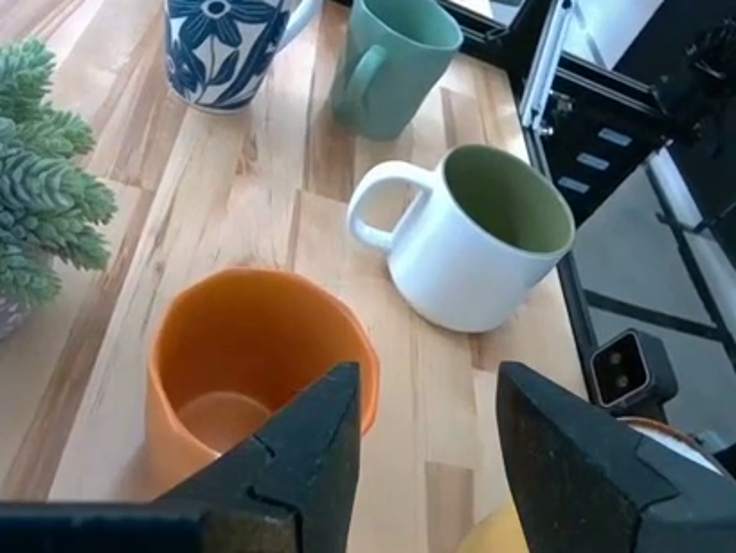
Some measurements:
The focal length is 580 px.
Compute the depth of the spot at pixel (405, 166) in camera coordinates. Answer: 35.3 cm, roughly.
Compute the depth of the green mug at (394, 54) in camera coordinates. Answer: 43.4 cm, roughly.
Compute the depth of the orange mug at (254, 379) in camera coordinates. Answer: 29.6 cm, roughly.
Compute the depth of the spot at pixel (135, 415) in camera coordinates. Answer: 28.5 cm, roughly.
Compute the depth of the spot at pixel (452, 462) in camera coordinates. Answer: 33.5 cm, roughly.
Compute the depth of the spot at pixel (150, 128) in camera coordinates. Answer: 41.0 cm, roughly.
